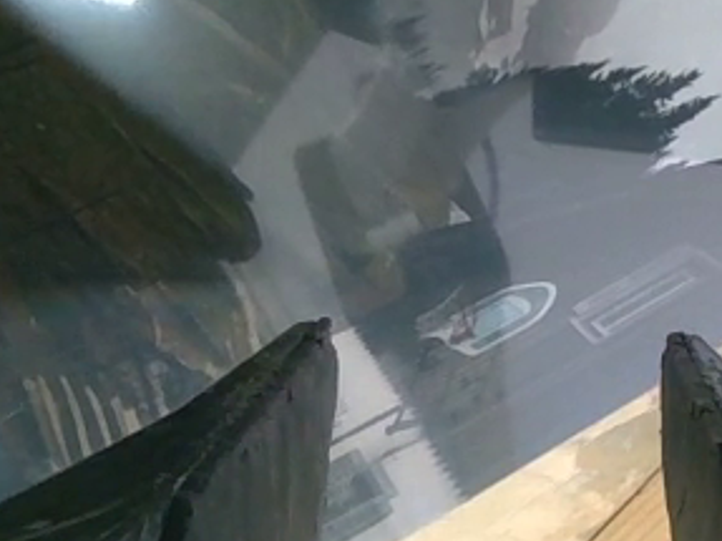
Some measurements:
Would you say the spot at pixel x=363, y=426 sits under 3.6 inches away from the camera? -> no
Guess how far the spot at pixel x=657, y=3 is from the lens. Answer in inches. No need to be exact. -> about 6 inches
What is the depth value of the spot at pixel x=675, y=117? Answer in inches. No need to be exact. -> about 7 inches
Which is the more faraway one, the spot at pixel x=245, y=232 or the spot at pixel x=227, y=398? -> the spot at pixel x=245, y=232
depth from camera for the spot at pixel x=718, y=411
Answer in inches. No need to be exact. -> about 4 inches
